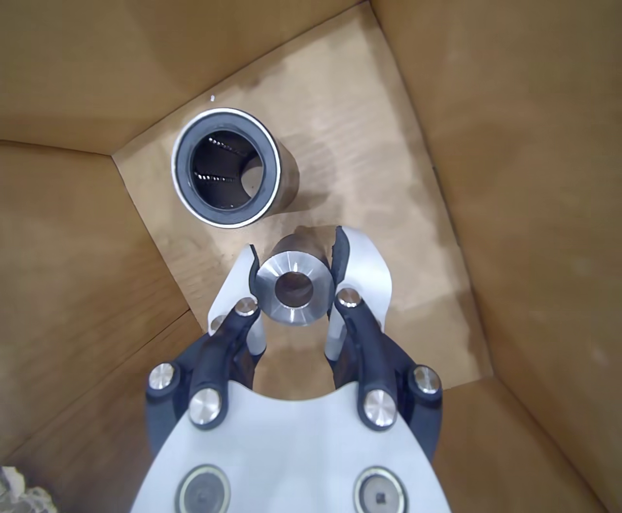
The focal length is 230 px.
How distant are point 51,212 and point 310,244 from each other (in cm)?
15.0

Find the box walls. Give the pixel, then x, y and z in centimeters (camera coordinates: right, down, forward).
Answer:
(510, 145), at (8.1, -3.9, 8.2)

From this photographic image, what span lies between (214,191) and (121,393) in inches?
4.94

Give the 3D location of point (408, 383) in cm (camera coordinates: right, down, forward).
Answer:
(3.1, 3.9, 6.4)

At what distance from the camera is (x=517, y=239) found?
98mm

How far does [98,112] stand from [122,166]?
55mm

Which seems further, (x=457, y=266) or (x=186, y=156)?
(x=457, y=266)

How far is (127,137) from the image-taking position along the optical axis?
0.546 feet

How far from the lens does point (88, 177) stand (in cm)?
15.4

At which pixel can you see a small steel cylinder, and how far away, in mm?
[291, 292], 114 mm

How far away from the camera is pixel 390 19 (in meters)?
0.122

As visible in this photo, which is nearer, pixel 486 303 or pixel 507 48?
pixel 507 48

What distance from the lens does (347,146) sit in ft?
0.505

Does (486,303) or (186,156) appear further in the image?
(486,303)

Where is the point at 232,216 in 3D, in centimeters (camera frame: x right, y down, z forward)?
(-3.1, -1.3, 10.2)

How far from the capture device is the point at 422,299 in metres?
0.169

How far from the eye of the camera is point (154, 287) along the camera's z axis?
0.567 feet

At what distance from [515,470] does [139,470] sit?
8.36 inches

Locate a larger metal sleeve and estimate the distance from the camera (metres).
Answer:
(228, 167), 0.138 metres

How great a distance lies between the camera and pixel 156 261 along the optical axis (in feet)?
0.601
